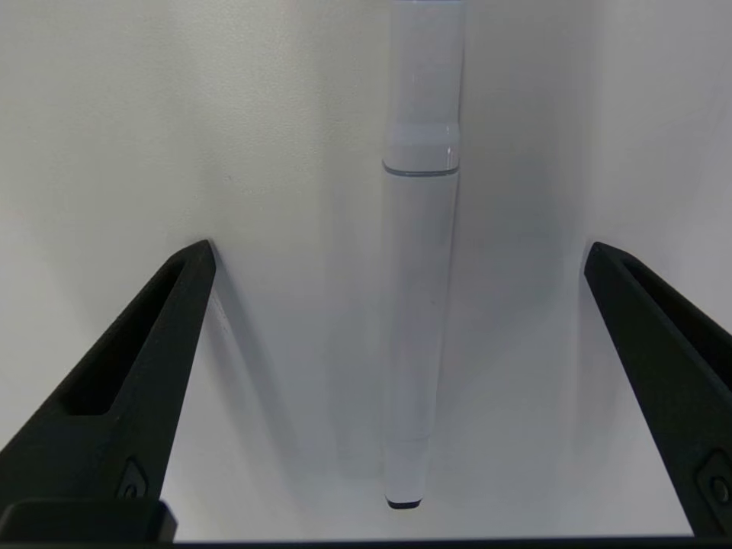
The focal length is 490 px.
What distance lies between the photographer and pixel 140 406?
0.078 m

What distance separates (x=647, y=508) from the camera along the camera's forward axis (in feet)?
0.595

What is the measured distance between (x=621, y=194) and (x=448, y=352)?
5.9 cm

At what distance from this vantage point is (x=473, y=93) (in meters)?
0.101

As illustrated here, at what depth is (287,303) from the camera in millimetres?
126

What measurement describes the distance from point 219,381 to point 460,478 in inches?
3.49

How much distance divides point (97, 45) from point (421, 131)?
6.4 centimetres

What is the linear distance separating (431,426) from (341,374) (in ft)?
0.115

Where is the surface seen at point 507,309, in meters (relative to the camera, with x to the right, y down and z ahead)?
(0.037, 0.009, 0.130)

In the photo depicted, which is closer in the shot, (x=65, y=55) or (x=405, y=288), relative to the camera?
(x=65, y=55)

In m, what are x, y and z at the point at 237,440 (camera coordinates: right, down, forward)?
(-0.040, 0.052, 0.153)

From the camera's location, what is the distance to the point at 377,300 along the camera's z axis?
0.127 metres

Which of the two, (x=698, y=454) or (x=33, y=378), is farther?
(x=33, y=378)

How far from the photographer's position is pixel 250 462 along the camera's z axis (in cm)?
15.9

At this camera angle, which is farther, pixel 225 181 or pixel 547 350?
pixel 547 350

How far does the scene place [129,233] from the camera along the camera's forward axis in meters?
0.114

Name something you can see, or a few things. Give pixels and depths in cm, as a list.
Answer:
- black marker [418, 305]: 12.7 cm

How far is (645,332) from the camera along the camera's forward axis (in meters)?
0.094
